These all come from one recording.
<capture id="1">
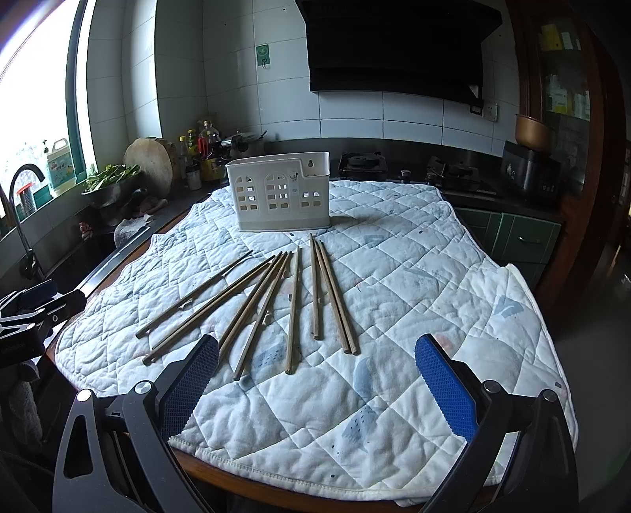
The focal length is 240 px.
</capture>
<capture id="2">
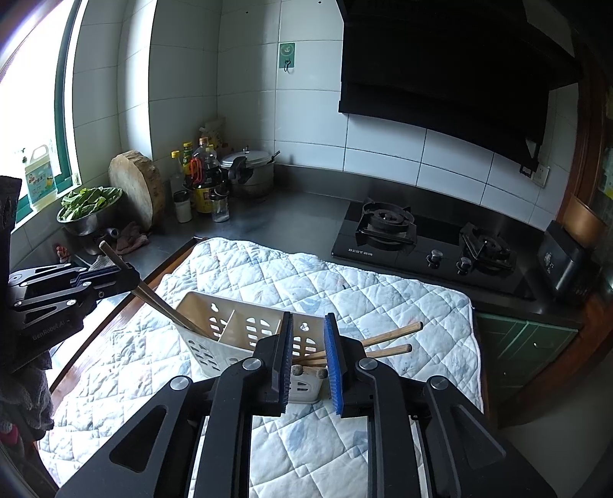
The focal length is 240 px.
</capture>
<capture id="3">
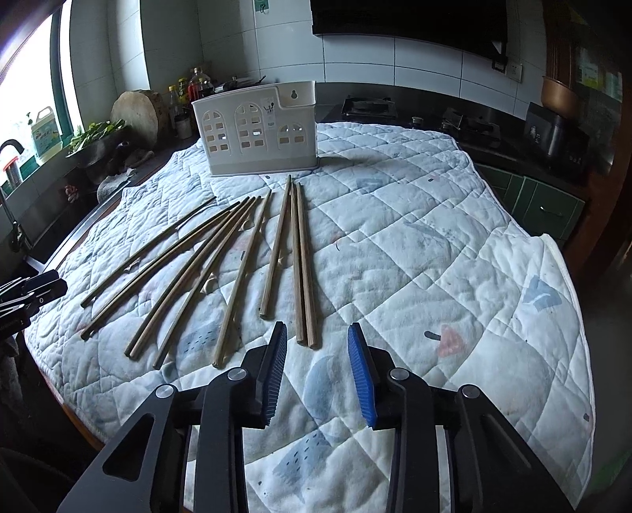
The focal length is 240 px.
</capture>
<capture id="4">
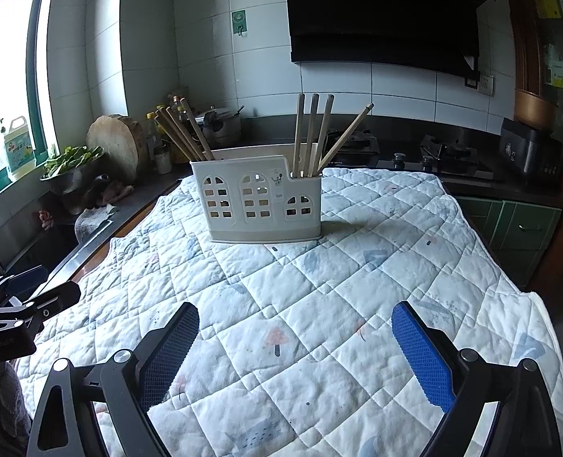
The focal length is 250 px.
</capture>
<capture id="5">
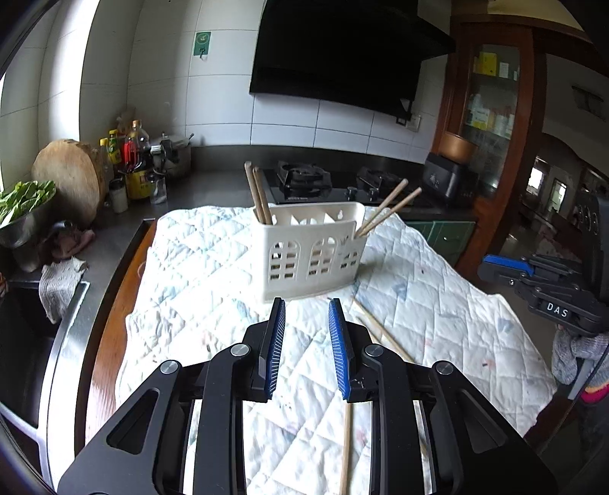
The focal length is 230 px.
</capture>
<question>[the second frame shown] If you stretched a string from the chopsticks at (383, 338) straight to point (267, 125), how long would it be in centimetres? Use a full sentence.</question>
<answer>Between the chopsticks at (383, 338) and point (267, 125), the distance is 105.1 centimeters.</answer>
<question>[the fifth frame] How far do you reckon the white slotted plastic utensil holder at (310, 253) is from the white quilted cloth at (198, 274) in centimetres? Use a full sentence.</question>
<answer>The actual distance between the white slotted plastic utensil holder at (310, 253) and the white quilted cloth at (198, 274) is close to 22.1 centimeters.</answer>
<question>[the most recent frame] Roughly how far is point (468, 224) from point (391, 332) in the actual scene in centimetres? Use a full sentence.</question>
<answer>Point (468, 224) and point (391, 332) are 106.5 centimeters apart.</answer>
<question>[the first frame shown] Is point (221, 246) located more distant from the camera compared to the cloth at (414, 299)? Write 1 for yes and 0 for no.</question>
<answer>1</answer>
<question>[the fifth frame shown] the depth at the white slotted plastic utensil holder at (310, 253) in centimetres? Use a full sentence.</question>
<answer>Along the camera's viewing axis, the white slotted plastic utensil holder at (310, 253) is 35.0 centimeters out.</answer>
